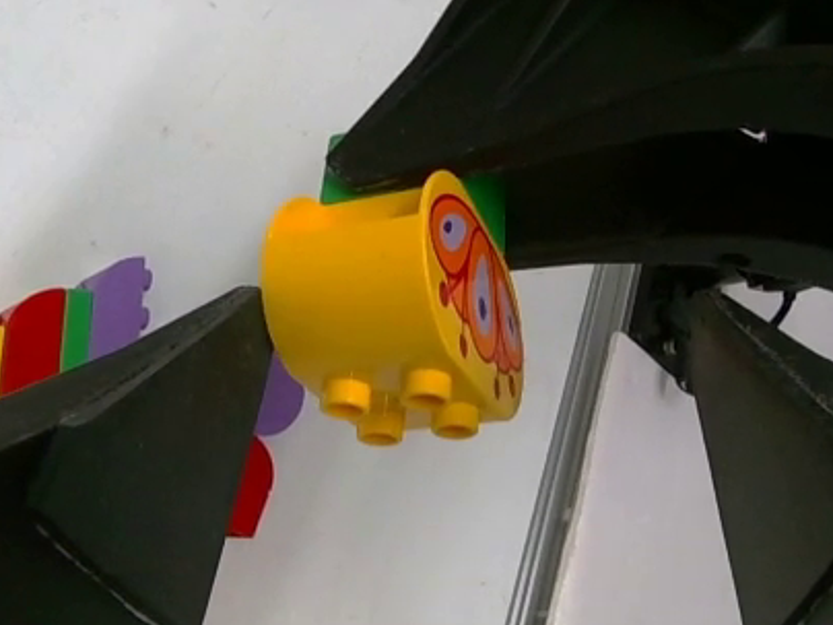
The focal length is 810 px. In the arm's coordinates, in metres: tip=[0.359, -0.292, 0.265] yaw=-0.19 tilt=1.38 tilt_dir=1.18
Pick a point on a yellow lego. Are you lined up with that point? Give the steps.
Yellow lego: pixel (390, 298)
Going straight down, the gripper lands at: (472, 310)
Offset right in the picture ≈ -0.019 m
Offset up in the picture ≈ -0.002 m
Picture right, in the arm's axes = (cos(yaw), sin(yaw)) = (cos(-0.19), sin(-0.19)) = (0.982, -0.189)
Picture up, in the arm's axes = (-sin(yaw), cos(yaw)) = (0.189, 0.982)
Move = offset right × picture right + offset up × picture up = -0.019 × (0.982, -0.189) + (-0.002) × (0.189, 0.982) = (-0.019, 0.002) m
New position = tip + move = (0.359, -0.292) + (-0.019, 0.002) = (0.340, -0.290) m
Length of the move = √((-0.019)² + 0.002²) = 0.019 m
Lined up (within 0.02 m)? 0.019 < 0.02, so yes
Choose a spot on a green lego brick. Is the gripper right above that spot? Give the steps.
Green lego brick: pixel (79, 304)
Going straight down, the gripper lands at: (472, 310)
Offset right in the picture ≈ -0.005 m
Offset up in the picture ≈ 0.048 m
Picture right, in the arm's axes = (cos(yaw), sin(yaw)) = (cos(-0.19), sin(-0.19)) = (0.982, -0.189)
Picture up, in the arm's axes = (-sin(yaw), cos(yaw)) = (0.189, 0.982)
Move = offset right × picture right + offset up × picture up = -0.005 × (0.982, -0.189) + 0.048 × (0.189, 0.982) = (0.004, 0.048) m
New position = tip + move = (0.359, -0.292) + (0.004, 0.048) = (0.363, -0.244) m
Length of the move = √(0.004² + 0.048²) = 0.048 m
Lined up (within 0.02 m)? 0.048 ≥ 0.02, so no
